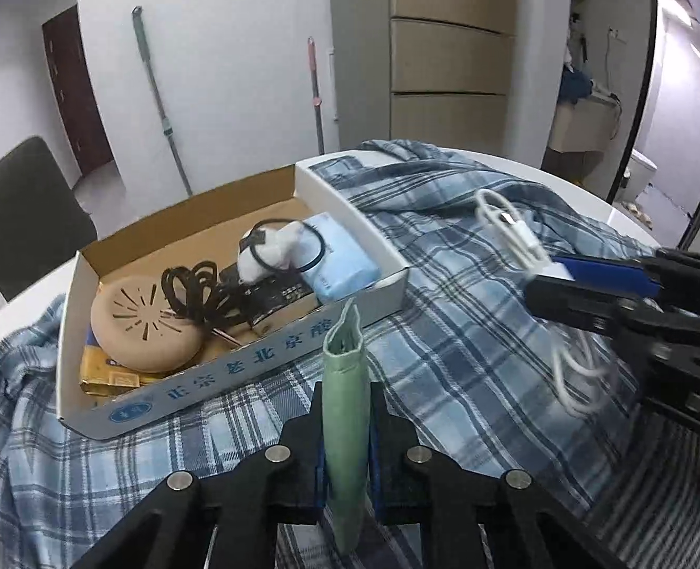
Along the camera's viewing axis, pixel (x=352, y=360) is 0.07 m out.
A straight line from the light blue tissue pack at (x=344, y=269) to pixel (x=441, y=211) would be 0.14 m long.
The z-distance from the camera to pixel (x=459, y=246) is 0.28 m.
From the viewpoint of this photo, the yellow packet at (x=105, y=373) is 0.15 m away.
The distance between the lens and the flat green felt pouch at (x=346, y=400) is 0.07 m.
Between pixel (x=459, y=246) and the yellow packet at (x=105, y=373), the distance is 0.29 m.
Along the depth axis, pixel (x=441, y=211) lies beyond pixel (x=248, y=317) by 0.11 m.
With the light blue tissue pack at (x=344, y=269) set to zero depth, pixel (x=203, y=75) sits at 0.72 m.
